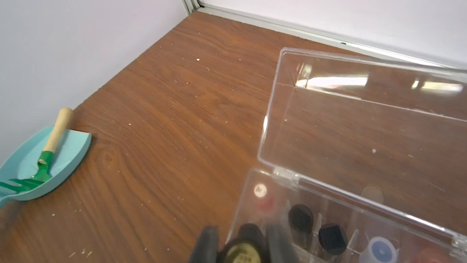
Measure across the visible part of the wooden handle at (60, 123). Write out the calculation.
Actual size ≈ 8.6 cm
Opposite edges: (49, 151), (67, 108)
Size in the image = √((67 − 49)² + (151 − 108)²) = 47 px
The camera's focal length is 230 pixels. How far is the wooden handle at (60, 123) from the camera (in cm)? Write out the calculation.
Distance = focal length × actual size / size in the image = 230 × 8.6 / 47 = 42.1 cm
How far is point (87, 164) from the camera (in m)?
0.40
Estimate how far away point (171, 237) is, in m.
0.29
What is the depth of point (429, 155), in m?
0.28
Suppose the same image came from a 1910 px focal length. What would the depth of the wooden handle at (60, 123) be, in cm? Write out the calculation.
Distance = focal length × actual size / size in the image = 1910 × 8.6 / 47 = 349.5 cm
